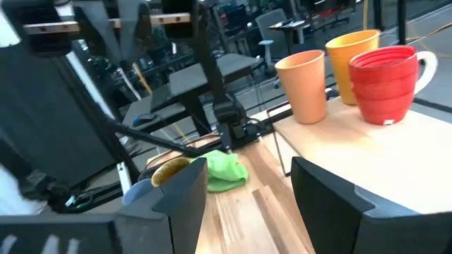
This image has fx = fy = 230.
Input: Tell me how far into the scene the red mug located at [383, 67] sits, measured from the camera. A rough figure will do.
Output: I'd estimate 33cm.
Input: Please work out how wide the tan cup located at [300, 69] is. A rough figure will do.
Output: 7cm or so.
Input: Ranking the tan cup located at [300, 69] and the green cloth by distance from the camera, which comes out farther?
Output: The green cloth, I'd say.
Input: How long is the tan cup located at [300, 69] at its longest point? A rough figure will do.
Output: Maybe 14cm.
